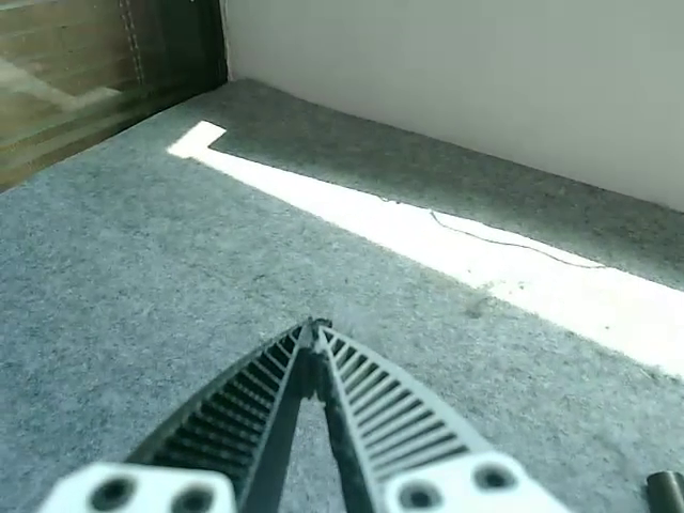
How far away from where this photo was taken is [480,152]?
1.707 feet

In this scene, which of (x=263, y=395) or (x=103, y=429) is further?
(x=103, y=429)

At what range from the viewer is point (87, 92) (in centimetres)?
56.5

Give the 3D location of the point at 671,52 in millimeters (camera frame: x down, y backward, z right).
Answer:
(-165, -392, 270)

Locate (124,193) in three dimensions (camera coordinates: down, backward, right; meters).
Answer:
(-0.057, -0.448, -0.201)

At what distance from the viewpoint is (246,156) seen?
19.73 inches

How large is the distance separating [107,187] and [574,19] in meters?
0.45

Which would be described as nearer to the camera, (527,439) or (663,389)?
(527,439)

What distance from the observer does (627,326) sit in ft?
1.13

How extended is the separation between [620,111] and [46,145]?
0.57m

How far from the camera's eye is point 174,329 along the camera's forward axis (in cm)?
33.4

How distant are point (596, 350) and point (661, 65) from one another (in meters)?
0.25

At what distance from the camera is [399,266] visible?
0.39 m

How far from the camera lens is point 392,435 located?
0.09 metres

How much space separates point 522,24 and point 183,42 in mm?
399

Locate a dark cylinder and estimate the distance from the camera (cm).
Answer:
[665,492], 24.6 cm

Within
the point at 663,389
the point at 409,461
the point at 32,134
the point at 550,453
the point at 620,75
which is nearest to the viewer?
the point at 409,461

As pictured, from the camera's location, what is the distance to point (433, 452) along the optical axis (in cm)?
8.5
